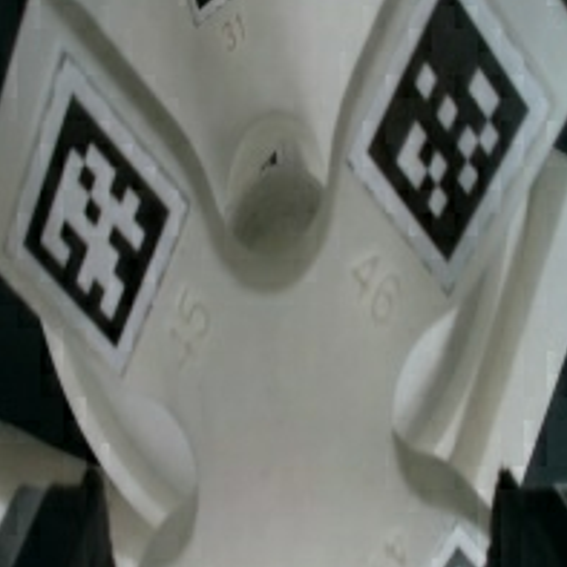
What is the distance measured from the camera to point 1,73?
0.600 ft

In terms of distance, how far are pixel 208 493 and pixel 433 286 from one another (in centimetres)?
5.0

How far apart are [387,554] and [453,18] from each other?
6.1cm

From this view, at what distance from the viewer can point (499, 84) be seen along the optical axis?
0.077 metres

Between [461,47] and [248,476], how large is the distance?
60 mm

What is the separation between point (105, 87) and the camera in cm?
7.7

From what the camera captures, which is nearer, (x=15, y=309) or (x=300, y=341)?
(x=300, y=341)

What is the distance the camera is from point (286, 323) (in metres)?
0.087

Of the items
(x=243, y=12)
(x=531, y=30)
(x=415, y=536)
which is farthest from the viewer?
(x=243, y=12)

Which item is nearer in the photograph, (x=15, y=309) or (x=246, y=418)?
(x=246, y=418)

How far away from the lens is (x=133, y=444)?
21.0 cm

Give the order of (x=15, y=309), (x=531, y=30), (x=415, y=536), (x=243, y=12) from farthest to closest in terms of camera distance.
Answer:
(x=15, y=309) → (x=243, y=12) → (x=415, y=536) → (x=531, y=30)

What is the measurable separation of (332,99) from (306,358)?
11.4 cm

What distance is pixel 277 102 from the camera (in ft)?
0.618

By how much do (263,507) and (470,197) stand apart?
5.3cm

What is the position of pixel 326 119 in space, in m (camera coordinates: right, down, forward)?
(0.018, -0.039, 0.191)

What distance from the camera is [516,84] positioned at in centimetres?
7.7

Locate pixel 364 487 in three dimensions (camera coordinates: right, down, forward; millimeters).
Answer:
(17, 24, 95)

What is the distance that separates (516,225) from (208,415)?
0.515ft

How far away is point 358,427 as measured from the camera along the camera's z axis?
0.093 meters

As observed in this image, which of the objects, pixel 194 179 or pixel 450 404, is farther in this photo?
pixel 450 404

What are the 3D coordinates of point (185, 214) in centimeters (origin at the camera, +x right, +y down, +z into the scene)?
(-1.8, -0.7, 8.1)

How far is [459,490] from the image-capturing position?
0.325 feet
